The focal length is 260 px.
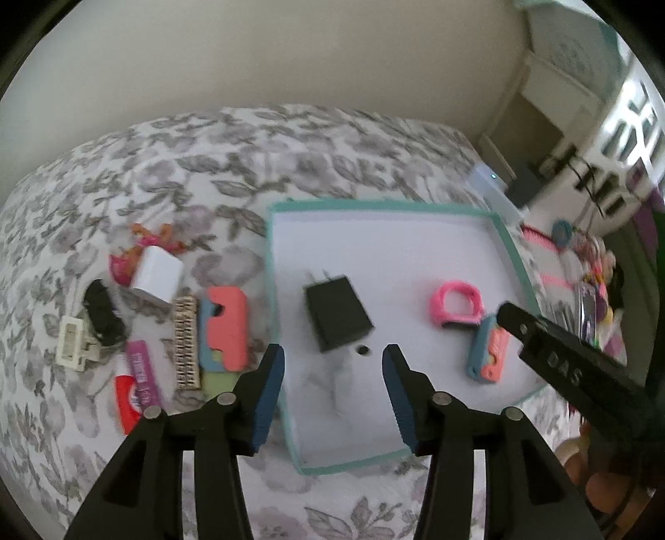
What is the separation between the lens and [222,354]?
174 millimetres

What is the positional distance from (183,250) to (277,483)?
228 millimetres

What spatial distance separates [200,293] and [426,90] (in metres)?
0.528

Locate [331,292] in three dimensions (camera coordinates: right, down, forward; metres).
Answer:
(0.000, 0.005, 0.196)

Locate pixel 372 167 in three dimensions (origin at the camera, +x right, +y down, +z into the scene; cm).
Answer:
(5.2, -15.1, 29.9)

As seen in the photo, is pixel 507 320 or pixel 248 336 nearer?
pixel 507 320

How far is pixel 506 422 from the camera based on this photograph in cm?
5.9

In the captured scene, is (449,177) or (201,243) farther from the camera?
(449,177)

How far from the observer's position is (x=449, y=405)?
0.235 feet

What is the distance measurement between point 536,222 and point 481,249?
0.193 m

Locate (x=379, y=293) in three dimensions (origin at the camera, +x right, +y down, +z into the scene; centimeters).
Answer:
(4.4, 0.8, 23.1)

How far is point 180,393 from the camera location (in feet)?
0.557

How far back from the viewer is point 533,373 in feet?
0.713

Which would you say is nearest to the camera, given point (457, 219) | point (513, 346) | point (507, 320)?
point (507, 320)

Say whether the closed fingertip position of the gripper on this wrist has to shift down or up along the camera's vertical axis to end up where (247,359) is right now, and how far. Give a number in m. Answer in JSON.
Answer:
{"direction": "down", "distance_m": 0.022}

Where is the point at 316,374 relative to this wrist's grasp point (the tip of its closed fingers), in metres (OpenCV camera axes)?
(-0.011, 0.036, 0.063)

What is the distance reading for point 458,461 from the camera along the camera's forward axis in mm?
49

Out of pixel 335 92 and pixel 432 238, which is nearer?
pixel 432 238

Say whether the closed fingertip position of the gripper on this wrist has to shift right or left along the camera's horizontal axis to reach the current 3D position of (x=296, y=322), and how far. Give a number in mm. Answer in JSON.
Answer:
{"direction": "left", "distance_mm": 29}

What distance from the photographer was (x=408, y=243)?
0.855 feet

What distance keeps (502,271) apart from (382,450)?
9.87 inches

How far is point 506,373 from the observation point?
0.214 m

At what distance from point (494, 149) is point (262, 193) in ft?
1.683

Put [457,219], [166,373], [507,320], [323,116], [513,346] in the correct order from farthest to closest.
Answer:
[323,116]
[457,219]
[513,346]
[166,373]
[507,320]

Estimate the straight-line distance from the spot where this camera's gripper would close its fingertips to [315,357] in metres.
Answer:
0.073

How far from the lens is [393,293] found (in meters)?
0.233

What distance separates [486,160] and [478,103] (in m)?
0.141
